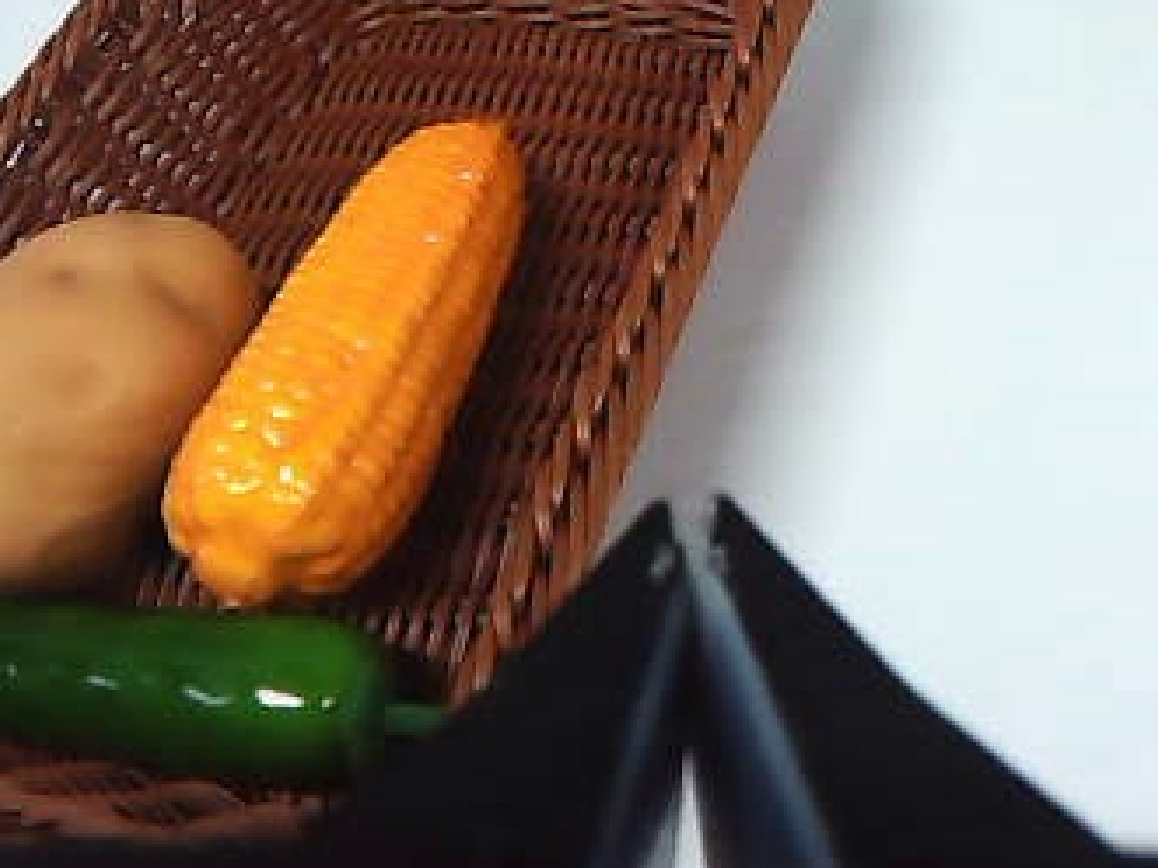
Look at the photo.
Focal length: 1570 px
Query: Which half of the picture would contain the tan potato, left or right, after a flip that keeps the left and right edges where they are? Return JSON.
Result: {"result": "left"}
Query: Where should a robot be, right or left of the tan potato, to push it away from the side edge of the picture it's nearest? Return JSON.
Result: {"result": "left"}
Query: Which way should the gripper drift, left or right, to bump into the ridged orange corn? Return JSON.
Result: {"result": "left"}
